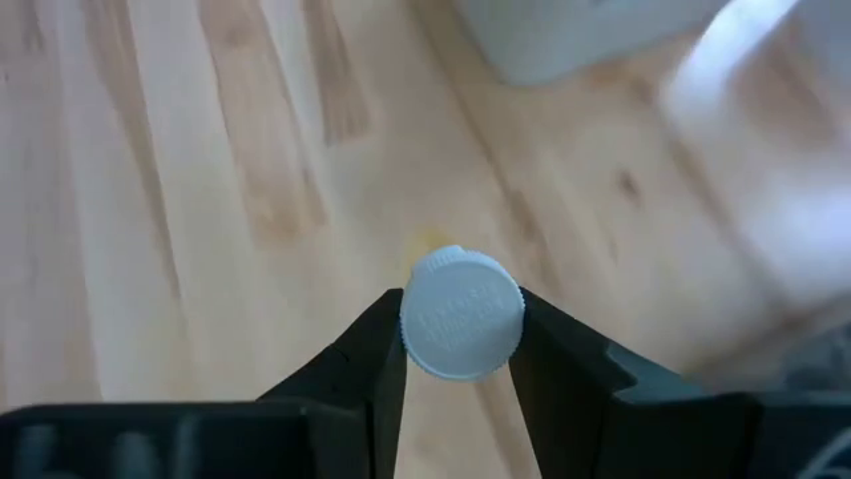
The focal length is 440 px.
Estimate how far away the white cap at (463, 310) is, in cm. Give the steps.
Real span: about 2.7 cm
Endpoints: (444, 378), (480, 253)
Span in the image = sqrt((480 - 444)^2 + (378 - 253)^2) = 130 px
Distance from the camera = focal length * real span / span in the image = 440 * 2.7 / 130 = 9.1 cm
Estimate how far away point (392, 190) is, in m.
0.251
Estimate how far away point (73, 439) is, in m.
0.035
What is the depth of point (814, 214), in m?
0.248
